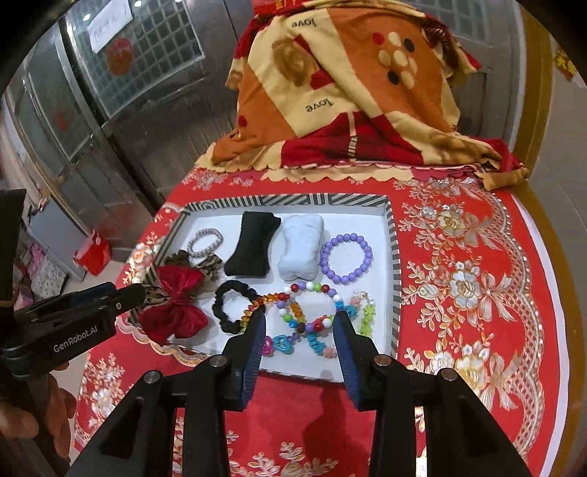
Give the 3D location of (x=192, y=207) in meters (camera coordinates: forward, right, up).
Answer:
(0.366, -0.183, 0.094)

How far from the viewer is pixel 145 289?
256mm

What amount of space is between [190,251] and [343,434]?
0.325 m

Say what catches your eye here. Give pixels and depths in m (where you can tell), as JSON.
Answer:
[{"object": "bench", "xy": [459, 257], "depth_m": 0.242}, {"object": "purple bead bracelet", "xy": [347, 259]}, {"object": "black pouch", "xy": [251, 244], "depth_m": 0.278}, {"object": "black scrunchie", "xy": [231, 305], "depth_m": 0.270}, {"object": "white pouch", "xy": [301, 246], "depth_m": 0.254}]

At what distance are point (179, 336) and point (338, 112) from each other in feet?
1.604

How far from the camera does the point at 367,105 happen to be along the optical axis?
0.354m

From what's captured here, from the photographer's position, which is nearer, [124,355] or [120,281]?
[124,355]

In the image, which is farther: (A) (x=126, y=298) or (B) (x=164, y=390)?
(A) (x=126, y=298)

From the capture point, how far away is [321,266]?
0.274 metres

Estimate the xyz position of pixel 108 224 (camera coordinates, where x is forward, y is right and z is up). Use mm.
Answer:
(1468, -1646, 318)

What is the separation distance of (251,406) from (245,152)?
478mm

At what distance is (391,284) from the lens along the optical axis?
0.755 ft

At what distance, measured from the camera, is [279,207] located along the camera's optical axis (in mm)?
332

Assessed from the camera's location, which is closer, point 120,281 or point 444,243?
point 444,243

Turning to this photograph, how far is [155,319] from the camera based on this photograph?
0.719ft

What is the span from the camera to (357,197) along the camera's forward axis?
0.948ft

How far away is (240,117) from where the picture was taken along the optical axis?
445 mm

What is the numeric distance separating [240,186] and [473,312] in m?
0.441
